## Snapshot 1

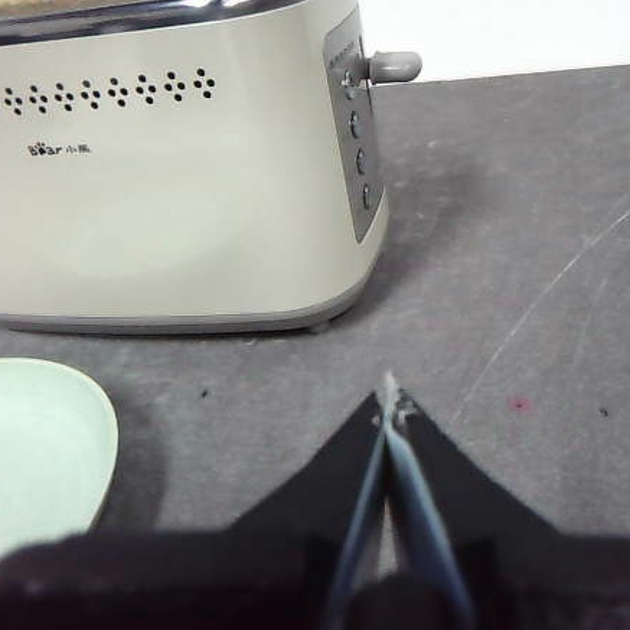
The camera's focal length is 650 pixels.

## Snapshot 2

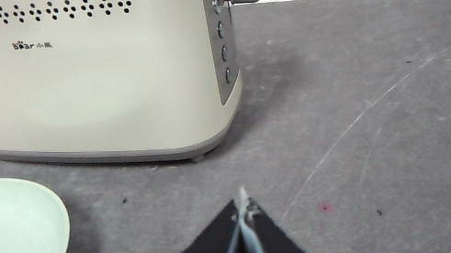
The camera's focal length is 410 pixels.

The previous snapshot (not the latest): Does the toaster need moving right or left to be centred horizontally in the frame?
Right.
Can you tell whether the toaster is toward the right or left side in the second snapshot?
Left.
